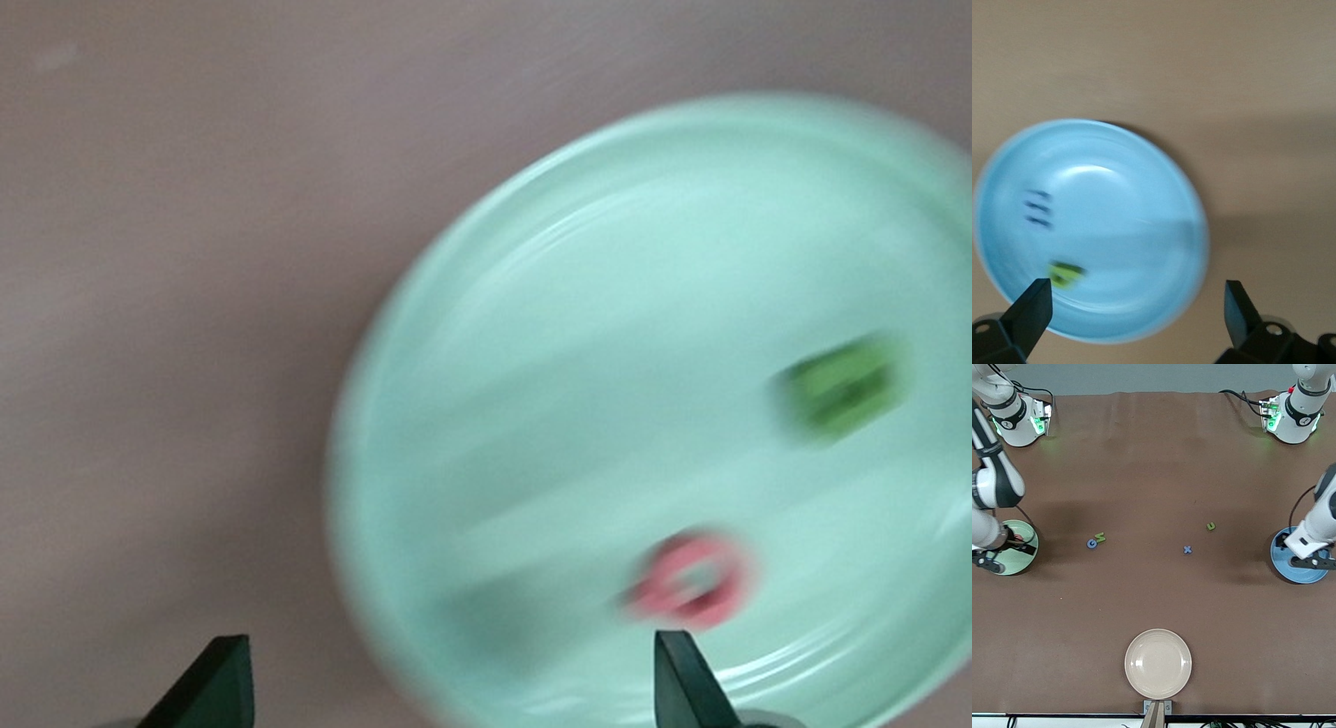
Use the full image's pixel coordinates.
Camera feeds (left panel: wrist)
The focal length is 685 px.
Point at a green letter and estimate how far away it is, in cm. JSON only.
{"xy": [845, 382], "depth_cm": 19.8}
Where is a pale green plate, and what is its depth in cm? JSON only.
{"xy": [512, 413], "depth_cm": 19.8}
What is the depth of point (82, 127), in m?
0.175
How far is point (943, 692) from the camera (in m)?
0.239
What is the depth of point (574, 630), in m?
0.217
